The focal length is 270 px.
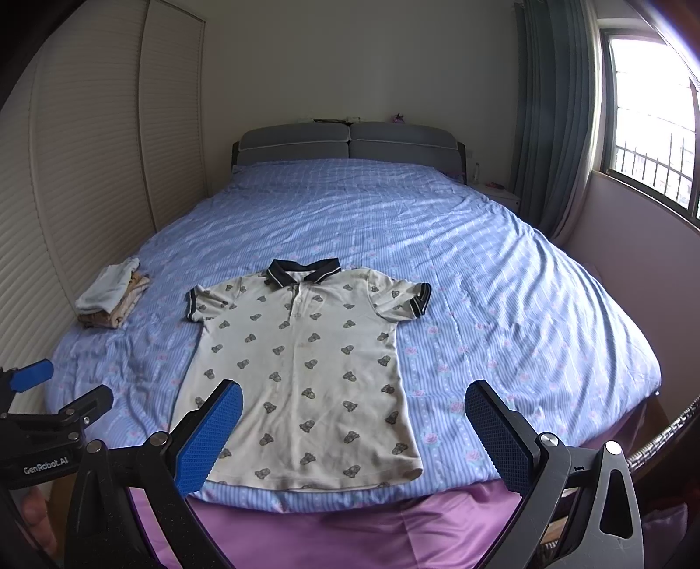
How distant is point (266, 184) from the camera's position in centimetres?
145.3

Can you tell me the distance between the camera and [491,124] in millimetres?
1861

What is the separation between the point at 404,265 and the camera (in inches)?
26.20

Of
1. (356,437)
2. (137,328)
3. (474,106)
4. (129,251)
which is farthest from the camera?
(474,106)

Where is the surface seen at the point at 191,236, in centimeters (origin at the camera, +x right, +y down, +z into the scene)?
(-59.3, -24.0, 83.9)

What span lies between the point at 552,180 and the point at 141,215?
2.968 meters

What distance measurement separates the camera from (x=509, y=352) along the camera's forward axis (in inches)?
17.75

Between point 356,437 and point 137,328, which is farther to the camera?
point 137,328

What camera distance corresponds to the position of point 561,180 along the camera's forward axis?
1334mm

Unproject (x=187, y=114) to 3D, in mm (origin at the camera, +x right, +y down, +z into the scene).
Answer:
(-1415, -1593, 1545)

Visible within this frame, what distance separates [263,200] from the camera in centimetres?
118.2

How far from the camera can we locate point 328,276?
590mm

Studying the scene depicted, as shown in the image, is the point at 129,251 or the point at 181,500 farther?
the point at 129,251

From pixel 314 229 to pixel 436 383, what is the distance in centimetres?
61.7

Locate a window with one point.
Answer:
(648, 123)

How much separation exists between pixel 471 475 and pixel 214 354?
0.453 metres

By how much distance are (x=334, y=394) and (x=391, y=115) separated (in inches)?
91.35

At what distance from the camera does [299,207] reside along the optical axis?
3.333 ft
